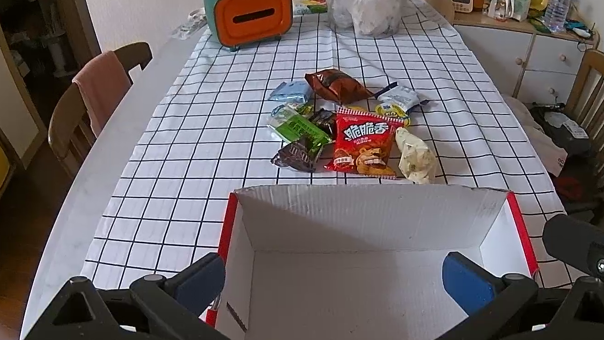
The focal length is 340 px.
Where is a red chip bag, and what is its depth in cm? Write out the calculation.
Position in the image: (364, 138)
Edge pixels: (336, 138), (391, 148)
Apparent span = √((391 − 336)² + (148 − 138)²) = 56 px
Physical span ≈ 7.8 cm
Distance = focal length × physical span ÷ apparent span = 340 × 7.8 ÷ 56 = 47.4 cm
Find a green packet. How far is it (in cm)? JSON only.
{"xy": [285, 121], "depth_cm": 52.5}
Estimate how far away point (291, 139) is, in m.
0.507
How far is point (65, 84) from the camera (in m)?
2.355
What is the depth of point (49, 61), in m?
2.306
